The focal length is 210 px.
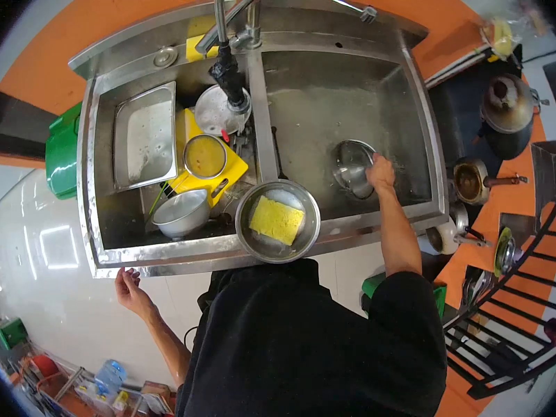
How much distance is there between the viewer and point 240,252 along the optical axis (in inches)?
19.75

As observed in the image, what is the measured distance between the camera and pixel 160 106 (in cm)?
62.6

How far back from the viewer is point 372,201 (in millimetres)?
649

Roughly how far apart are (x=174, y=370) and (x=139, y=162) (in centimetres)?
65.7

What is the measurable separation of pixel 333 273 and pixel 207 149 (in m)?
1.18

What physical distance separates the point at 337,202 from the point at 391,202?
23.9 cm

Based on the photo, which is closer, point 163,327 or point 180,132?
point 163,327

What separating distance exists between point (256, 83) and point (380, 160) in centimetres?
39.2

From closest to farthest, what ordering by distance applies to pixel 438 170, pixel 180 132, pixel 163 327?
pixel 163 327, pixel 438 170, pixel 180 132

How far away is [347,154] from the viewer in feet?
2.33

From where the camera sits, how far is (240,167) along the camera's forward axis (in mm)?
699

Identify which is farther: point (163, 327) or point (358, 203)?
point (358, 203)

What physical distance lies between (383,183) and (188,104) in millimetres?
697

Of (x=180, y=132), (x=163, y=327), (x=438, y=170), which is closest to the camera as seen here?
(x=163, y=327)

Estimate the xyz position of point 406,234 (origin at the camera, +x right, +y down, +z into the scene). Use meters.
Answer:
(0.268, 0.054, 0.385)

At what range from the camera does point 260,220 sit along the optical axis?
1.605 ft

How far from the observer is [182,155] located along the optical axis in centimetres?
66.7

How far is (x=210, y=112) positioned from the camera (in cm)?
65.4

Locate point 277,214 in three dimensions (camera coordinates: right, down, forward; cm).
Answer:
(-0.1, 1.4, 49.0)

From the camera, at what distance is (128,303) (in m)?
0.36

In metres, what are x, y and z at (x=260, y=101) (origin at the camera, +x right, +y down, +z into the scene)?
(-0.046, -0.277, 0.500)

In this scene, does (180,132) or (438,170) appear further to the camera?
(180,132)

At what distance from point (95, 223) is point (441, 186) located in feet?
3.64
